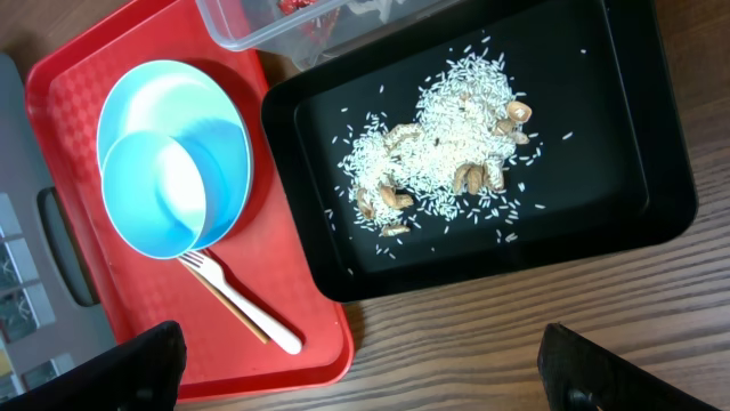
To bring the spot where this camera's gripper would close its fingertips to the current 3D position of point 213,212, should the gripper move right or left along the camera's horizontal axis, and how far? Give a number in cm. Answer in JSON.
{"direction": "left", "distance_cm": 13.3}

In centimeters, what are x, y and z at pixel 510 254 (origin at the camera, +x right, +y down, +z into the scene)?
(11.8, 3.9, 29.2)

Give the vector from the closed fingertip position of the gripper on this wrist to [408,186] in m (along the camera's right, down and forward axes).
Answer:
(0.040, -0.050, 0.215)

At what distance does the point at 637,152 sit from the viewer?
25.9 centimetres

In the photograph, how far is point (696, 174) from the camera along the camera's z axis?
0.254 meters

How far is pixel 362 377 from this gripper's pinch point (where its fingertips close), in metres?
0.299

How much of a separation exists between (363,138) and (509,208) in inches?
5.18

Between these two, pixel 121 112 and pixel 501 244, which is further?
pixel 121 112

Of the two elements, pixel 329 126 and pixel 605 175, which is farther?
pixel 329 126

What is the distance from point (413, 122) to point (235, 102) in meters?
0.170

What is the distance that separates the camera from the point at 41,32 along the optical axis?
40.8 cm

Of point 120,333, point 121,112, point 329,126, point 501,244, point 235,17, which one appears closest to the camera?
point 235,17

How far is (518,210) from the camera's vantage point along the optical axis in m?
0.290

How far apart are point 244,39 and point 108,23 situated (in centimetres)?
23.8

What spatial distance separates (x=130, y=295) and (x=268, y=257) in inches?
7.90

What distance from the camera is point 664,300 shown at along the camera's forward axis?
27.4 centimetres

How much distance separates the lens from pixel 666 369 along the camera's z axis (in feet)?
0.923

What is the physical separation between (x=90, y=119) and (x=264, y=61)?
0.227m

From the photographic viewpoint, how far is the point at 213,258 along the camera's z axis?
0.387 metres

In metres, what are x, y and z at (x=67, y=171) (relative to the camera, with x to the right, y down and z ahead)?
(-0.342, -0.038, 0.427)

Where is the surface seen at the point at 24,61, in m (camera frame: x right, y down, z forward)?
(-0.388, -0.165, 0.423)

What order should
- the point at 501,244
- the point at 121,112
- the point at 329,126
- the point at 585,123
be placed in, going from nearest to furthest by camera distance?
the point at 585,123
the point at 501,244
the point at 329,126
the point at 121,112

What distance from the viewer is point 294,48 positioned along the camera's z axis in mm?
281

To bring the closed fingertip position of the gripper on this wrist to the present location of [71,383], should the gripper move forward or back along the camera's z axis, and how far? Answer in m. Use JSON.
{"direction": "back", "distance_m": 0.033}

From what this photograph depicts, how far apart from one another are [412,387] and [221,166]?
0.913 feet

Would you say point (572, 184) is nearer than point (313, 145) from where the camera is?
Yes

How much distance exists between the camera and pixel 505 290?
0.307 meters
